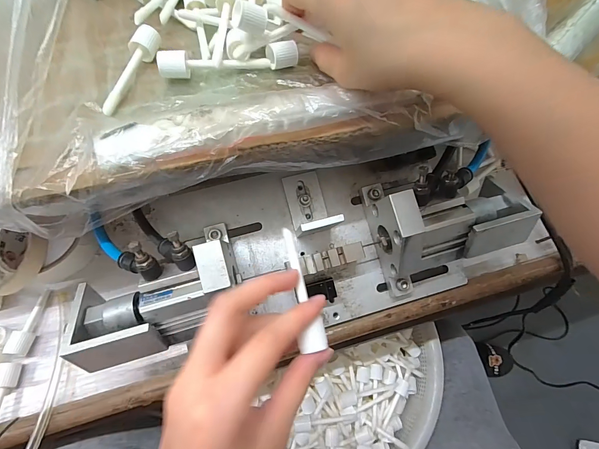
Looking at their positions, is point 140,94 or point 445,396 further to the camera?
point 445,396

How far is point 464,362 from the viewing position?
468 millimetres

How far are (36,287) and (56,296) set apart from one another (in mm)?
20

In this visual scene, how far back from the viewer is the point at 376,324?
0.972 feet

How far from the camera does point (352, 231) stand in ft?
0.98

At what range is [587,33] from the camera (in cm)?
23.5

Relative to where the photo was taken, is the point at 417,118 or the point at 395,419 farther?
the point at 395,419

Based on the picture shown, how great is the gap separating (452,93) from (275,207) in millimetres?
179

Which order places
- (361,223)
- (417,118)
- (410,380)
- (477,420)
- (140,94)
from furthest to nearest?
(410,380) > (477,420) > (361,223) > (140,94) > (417,118)

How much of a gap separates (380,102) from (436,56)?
0.06 meters

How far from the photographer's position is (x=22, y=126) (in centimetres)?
19.0

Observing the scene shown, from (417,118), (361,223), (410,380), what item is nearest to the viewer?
(417,118)

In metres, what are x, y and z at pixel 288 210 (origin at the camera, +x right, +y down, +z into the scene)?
(-0.010, -0.014, 0.296)

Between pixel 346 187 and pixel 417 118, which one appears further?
pixel 346 187

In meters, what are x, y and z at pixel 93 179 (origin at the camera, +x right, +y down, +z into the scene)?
(-0.133, -0.029, 0.194)

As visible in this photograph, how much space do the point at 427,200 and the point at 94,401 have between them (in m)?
0.35

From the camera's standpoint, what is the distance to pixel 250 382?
14.4 centimetres

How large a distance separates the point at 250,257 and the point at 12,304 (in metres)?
0.26

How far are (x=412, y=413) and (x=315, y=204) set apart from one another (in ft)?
1.18

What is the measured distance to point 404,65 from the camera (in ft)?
0.54

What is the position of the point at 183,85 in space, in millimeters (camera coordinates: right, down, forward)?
(-91, -108, 234)

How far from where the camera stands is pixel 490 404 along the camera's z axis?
1.423 feet

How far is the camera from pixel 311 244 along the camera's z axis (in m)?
0.29
